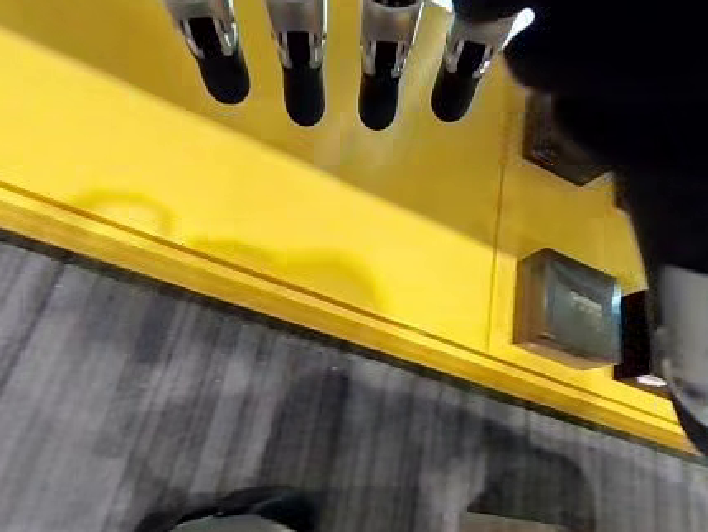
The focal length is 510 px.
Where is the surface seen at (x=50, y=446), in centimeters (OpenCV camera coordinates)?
(-29.6, 17.6, 49.5)

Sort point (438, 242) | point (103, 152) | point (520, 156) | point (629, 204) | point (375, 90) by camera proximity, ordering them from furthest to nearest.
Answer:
point (520, 156) → point (438, 242) → point (103, 152) → point (375, 90) → point (629, 204)

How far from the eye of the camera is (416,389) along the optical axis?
67.0 centimetres

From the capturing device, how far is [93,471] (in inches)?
19.76

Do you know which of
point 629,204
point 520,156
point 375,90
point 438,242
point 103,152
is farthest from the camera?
point 520,156

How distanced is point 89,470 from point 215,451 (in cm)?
12.1

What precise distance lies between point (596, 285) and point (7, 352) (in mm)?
609

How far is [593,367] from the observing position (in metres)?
0.531

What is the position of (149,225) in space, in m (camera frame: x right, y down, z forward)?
(-0.161, -0.032, 0.403)

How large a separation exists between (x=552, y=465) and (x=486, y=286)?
349mm

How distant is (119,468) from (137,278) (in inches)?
7.87

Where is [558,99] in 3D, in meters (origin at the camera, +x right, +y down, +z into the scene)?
(0.025, -0.020, 0.063)

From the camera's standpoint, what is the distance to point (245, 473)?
55.3 cm

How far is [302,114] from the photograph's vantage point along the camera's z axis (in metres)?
0.183

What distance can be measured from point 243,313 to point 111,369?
15.2cm

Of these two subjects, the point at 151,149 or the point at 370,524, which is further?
the point at 370,524

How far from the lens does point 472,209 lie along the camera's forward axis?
552mm

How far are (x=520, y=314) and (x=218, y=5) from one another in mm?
480

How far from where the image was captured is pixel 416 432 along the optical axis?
0.647 metres

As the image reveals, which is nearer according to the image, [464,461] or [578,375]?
[578,375]

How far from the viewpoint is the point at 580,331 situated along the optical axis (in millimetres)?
527

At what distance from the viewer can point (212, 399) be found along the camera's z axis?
0.566 metres

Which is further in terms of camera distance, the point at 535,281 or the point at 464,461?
the point at 464,461
